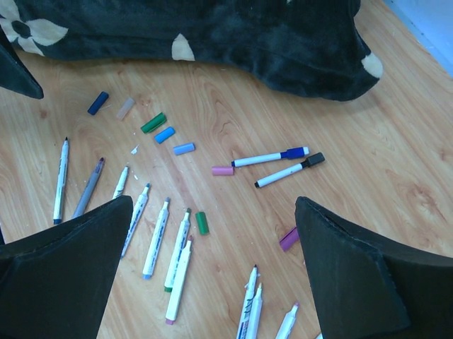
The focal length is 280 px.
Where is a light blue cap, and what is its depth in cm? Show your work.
Pixel: (167, 132)
Edge pixels: (156, 140), (173, 129)
Size in the image = sqrt((173 - 156)^2 + (140 - 129)^2) = 20 px
Physical size ≈ 3.2 cm
Depth = focal length * physical size / size in the image = 280 * 3.2 / 20 = 44.8 cm
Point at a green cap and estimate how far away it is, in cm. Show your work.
Pixel: (159, 119)
Edge pixels: (143, 131), (165, 115)
Size in the image = sqrt((165 - 143)^2 + (131 - 115)^2) = 27 px
Physical size ≈ 4.2 cm
Depth = focal length * physical size / size in the image = 280 * 4.2 / 27 = 43.6 cm
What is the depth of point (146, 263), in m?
0.367
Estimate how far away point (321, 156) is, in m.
0.386
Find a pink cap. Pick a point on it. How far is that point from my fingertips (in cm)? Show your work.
Where the fingertips would meet: pixel (212, 204), depth ≈ 14.9 cm
Pink cap: pixel (217, 169), depth ≈ 39.4 cm
Forward = object depth - fingertip depth = 39.4 - 14.9 = 24.5 cm
Right of the fingertips ≈ -0.3 cm
Down from the fingertips ≈ -1.7 cm
Straight-line distance = sqrt(forward^2 + right^2 + down^2) = sqrt(24.5^2 + (-0.3)^2 + (-1.7)^2) = 24.6 cm
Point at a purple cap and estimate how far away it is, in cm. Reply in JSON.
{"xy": [288, 240], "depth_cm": 36.2}
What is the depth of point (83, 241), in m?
0.099
